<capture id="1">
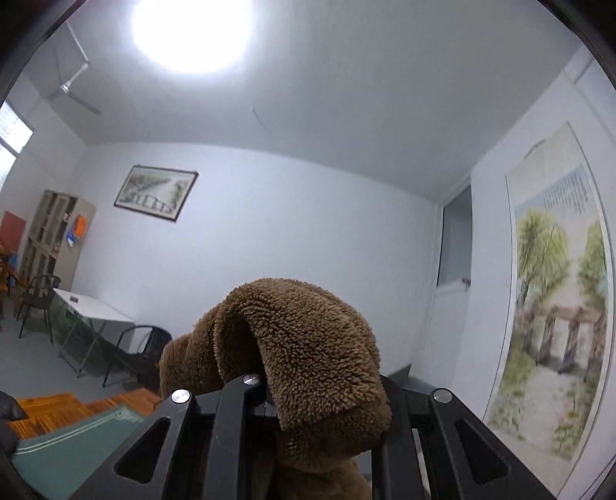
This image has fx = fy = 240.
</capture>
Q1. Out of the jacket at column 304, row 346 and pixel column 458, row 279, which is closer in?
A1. The jacket at column 304, row 346

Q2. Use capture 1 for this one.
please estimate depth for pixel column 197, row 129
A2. ~7.1 feet

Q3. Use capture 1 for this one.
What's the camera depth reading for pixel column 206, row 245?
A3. ~7.5 feet

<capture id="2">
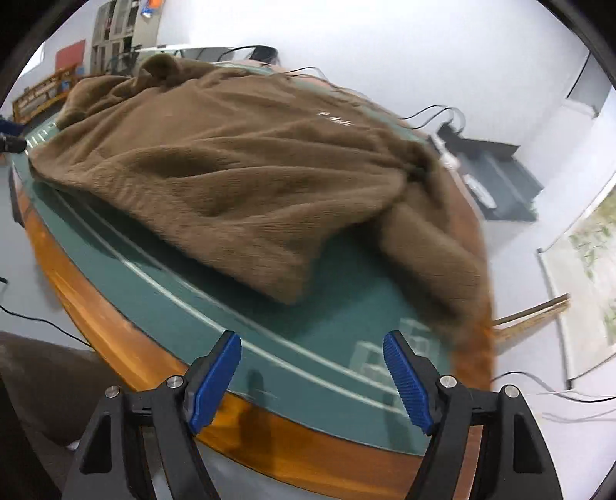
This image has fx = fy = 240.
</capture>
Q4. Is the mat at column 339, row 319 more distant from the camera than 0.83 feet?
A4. No

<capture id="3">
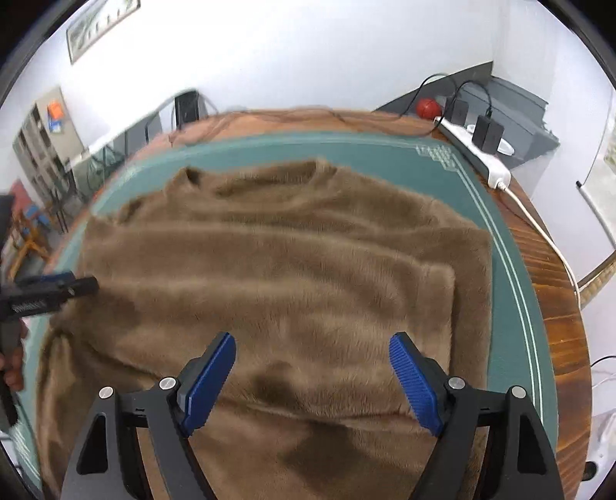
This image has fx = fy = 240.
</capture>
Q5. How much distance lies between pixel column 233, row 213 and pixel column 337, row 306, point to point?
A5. ~0.4 feet

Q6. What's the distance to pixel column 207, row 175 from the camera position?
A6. ~0.9 feet

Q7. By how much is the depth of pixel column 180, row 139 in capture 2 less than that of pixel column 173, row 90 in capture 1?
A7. 4.5 feet

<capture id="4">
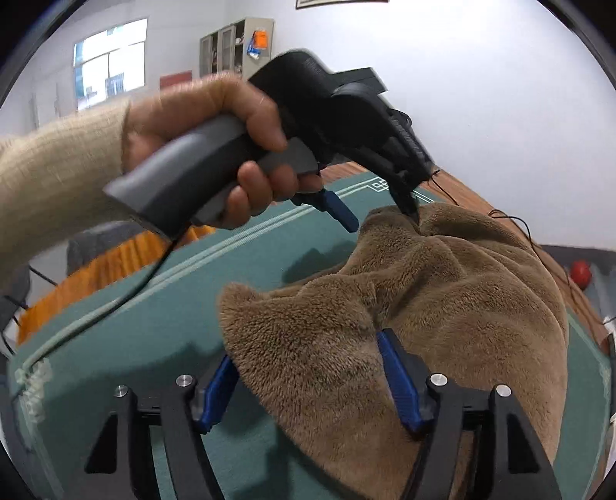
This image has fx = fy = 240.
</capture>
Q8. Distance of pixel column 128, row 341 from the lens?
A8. ~0.6 feet

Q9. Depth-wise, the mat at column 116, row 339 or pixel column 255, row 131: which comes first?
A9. Pixel column 255, row 131

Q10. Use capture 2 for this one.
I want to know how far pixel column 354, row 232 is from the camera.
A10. ~0.7 feet

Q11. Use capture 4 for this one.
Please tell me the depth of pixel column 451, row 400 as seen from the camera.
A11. ~0.2 feet

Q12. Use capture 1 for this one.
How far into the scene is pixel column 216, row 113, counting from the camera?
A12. ~6.2 feet

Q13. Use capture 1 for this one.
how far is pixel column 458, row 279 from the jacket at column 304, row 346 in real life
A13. ~7.3 feet

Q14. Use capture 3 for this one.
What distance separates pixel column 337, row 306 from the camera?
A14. ~0.5 feet

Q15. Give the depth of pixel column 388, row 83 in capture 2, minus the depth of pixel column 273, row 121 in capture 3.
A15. 3.7 feet

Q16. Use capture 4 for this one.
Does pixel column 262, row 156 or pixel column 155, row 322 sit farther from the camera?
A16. Pixel column 155, row 322

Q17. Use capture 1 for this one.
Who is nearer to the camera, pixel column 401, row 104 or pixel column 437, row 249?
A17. Pixel column 401, row 104

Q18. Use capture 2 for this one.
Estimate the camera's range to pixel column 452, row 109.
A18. ~4.9 feet

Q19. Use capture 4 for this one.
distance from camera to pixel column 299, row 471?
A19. ~0.4 feet

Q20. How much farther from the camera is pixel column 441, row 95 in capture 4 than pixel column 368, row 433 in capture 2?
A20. 3.7 feet

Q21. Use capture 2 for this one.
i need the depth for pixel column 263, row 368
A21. ~0.4 feet

